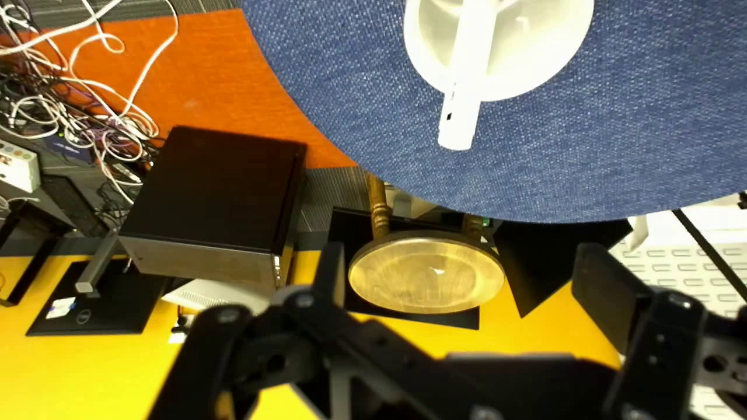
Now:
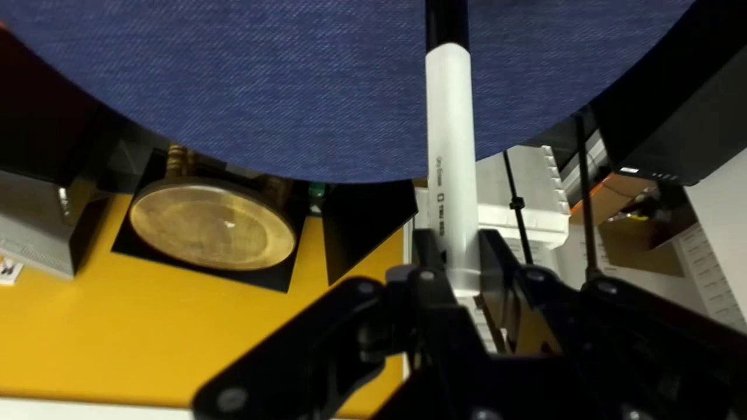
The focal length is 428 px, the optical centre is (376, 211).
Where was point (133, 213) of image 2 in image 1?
[352, 273]
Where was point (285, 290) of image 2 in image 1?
[476, 327]
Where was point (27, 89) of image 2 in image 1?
[237, 176]
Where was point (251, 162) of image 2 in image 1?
[519, 214]
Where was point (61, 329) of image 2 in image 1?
hidden
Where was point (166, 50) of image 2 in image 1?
hidden
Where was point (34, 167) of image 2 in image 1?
[255, 242]
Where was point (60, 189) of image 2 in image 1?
[275, 257]
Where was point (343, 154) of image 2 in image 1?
[627, 189]
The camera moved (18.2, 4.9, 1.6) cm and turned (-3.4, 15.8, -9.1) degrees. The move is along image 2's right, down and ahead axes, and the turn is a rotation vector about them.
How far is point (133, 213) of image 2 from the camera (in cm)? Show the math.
In image 1: (352, 273)
Lens distortion: small
With the camera's turn undone = (352, 273) rotated by (3.4, -15.8, 9.1) degrees = (221, 236)
Shift in x = 221 - 133 = 88 px
Pixels from centre = 221 - 376 = -155 px
Depth = (focal length * move right - pixels from centre * move ahead) / shift = (428 * 18.2 - (-155) * 1.6) / 88 = (7789.6 - (-248)) / 88 = 8037.6 / 88 = 91.3 cm
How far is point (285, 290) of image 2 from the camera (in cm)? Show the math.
In image 1: (476, 327)
Lens distortion: small
With the camera's turn undone = (476, 327) rotated by (3.4, -15.8, 9.1) degrees = (339, 303)
Shift in x = 339 - 285 = 54 px
Pixels from centre = 339 - 376 = -37 px
Depth = (focal length * move right - pixels from centre * move ahead) / shift = (428 * 18.2 - (-37) * 1.6) / 54 = (7789.6 - (-59.2)) / 54 = 7848.8 / 54 = 145.3 cm
